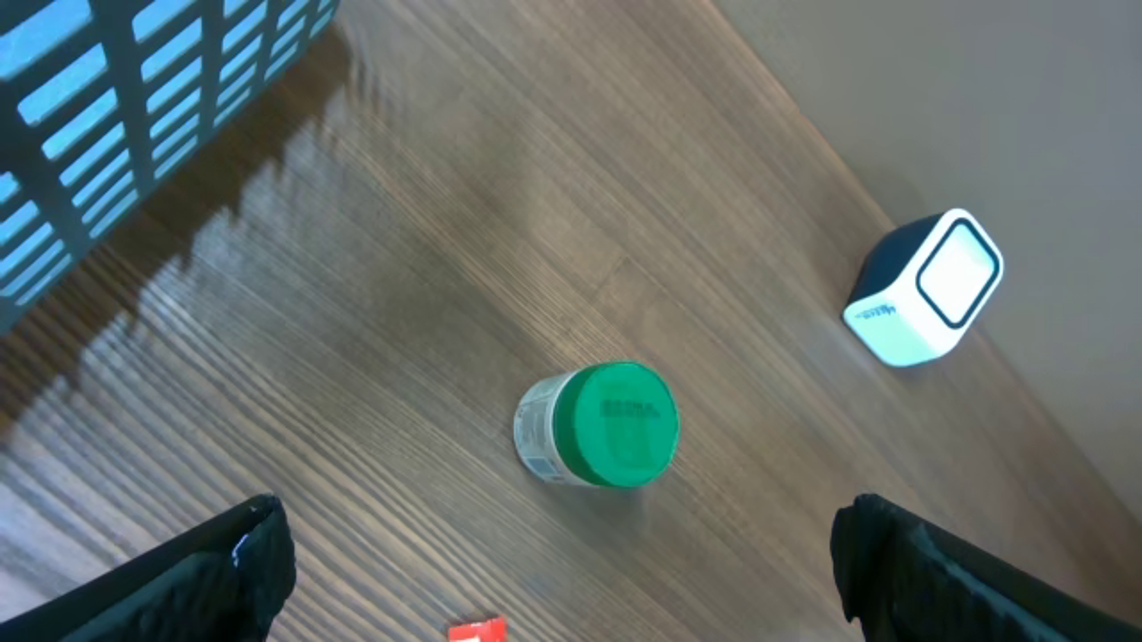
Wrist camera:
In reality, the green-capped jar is 6 centimetres wide.
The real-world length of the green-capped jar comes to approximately 10 centimetres.
